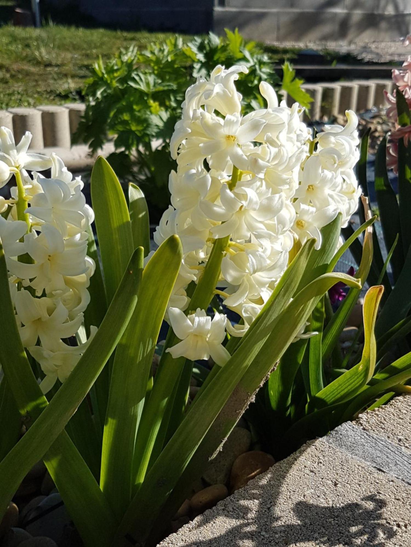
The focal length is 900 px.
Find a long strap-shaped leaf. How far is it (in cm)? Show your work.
Location: (135, 373)
Edges: (115, 513), (168, 238)
Span in the image = sqrt((168 - 115)^2 + (513 - 238)^2) = 280 px
Physical span ≈ 16.1 cm
Depth = focal length * physical span / span in the image = 900 * 16.1 / 280 = 51.8 cm
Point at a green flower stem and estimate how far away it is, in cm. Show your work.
Location: (174, 366)
Edges: (134, 490), (237, 169)
Span in the image = sqrt((237 - 134)^2 + (490 - 169)^2) = 337 px
Physical span ≈ 20.2 cm
Depth = focal length * physical span / span in the image = 900 * 20.2 / 337 = 53.9 cm
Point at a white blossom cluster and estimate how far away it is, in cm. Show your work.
Location: (248, 199)
Edges: (197, 356), (274, 92)
Span in the image = sqrt((274 - 197)^2 + (356 - 92)^2) = 275 px
Physical span ≈ 14.9 cm
Depth = focal length * physical span / span in the image = 900 * 14.9 / 275 = 48.8 cm
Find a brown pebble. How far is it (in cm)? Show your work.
Location: (249, 467)
Edges: (229, 483), (269, 454)
Span in the image = sqrt((269 - 229)^2 + (483 - 454)^2) = 49 px
Physical span ≈ 3.5 cm
Depth = focal length * physical span / span in the image = 900 * 3.5 / 49 = 64.3 cm
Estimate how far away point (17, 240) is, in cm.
46.8
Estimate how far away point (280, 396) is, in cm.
63.4
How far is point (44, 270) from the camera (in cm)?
46.8
